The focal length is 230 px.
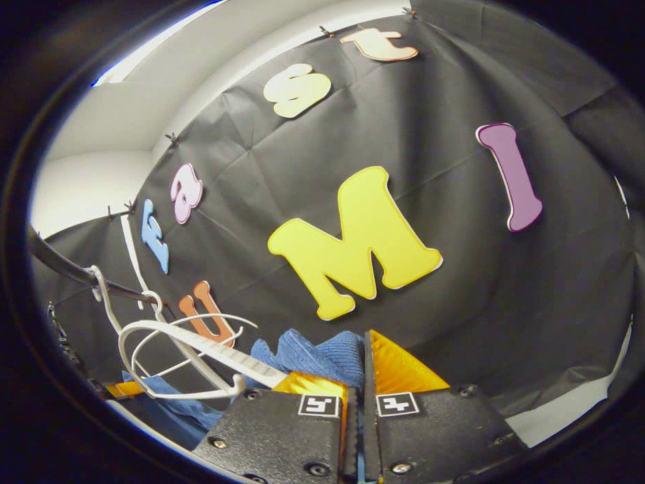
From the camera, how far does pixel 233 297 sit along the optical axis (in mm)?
641

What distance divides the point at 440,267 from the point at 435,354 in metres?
0.283

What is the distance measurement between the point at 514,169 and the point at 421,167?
0.243m

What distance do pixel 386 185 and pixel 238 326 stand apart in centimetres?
65.9

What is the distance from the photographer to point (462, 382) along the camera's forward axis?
17.45 inches

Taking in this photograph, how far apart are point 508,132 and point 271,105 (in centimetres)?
68.1

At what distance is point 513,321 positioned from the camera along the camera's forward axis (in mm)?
389

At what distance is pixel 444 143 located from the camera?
0.393 meters

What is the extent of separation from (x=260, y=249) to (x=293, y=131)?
1.226 ft

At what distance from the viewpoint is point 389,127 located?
1.419 feet

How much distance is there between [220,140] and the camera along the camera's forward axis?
0.628m

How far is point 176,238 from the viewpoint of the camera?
28.56 inches

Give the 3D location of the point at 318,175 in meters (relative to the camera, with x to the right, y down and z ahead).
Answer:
(-0.014, -0.179, 0.504)

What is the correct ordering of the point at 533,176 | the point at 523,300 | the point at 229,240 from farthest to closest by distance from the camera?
the point at 229,240 > the point at 523,300 > the point at 533,176

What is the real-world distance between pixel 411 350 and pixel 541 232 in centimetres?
49.1

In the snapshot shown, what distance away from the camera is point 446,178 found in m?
0.403

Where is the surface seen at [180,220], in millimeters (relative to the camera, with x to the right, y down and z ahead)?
(-548, -95, 713)

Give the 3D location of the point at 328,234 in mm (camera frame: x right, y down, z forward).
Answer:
(13, -20, 498)

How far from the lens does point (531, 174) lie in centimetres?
32.7

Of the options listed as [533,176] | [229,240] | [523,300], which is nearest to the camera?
[533,176]

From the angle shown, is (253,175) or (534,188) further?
(253,175)

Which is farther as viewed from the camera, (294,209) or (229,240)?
(229,240)
